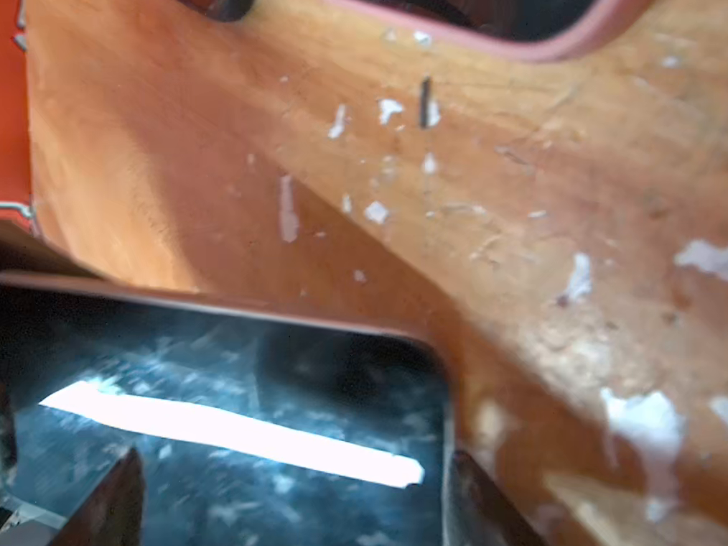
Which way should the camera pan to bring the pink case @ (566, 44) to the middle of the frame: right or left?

right

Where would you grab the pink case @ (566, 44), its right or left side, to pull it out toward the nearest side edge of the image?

right

